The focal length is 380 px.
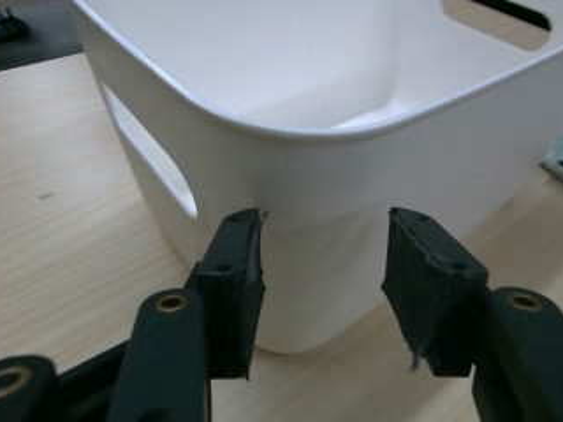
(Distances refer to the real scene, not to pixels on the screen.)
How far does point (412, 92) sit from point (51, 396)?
13.60 inches

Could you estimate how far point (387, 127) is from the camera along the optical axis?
0.088 meters

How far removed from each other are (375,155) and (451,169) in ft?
0.251

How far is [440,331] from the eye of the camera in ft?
0.239

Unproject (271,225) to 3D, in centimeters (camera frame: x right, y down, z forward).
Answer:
(-0.3, 0.4, 10.6)

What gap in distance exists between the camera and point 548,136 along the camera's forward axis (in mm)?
231

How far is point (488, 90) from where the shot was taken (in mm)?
119

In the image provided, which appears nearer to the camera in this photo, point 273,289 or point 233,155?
point 233,155

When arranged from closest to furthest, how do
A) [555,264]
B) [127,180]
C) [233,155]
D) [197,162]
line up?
[233,155] → [197,162] → [555,264] → [127,180]

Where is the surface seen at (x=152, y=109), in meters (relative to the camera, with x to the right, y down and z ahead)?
(-0.044, -0.035, 0.132)

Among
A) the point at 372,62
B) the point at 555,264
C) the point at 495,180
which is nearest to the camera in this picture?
the point at 495,180

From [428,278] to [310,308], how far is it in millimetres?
93

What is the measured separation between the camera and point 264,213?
0.101 metres

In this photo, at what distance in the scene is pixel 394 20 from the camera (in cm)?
31.9

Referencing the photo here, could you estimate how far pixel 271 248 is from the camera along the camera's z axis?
0.117 m

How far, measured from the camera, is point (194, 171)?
127 millimetres

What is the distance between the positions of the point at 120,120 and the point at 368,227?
0.478 ft

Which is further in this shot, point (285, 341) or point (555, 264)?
point (555, 264)

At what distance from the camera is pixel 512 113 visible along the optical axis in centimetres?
16.4

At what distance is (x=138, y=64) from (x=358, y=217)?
0.080 metres

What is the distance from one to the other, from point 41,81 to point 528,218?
0.441 metres

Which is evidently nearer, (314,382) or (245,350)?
(245,350)

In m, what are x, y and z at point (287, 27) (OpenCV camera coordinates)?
(0.005, -0.134, 0.277)
